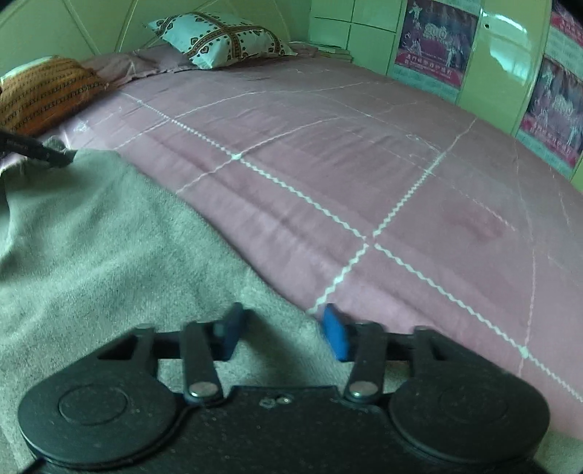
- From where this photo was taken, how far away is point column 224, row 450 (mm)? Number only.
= 41
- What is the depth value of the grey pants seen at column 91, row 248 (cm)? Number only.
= 17
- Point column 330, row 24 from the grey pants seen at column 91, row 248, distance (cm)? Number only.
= 174
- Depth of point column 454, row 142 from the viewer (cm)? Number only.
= 40
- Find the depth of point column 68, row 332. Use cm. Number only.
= 13
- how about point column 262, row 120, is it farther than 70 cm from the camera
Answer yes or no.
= No.
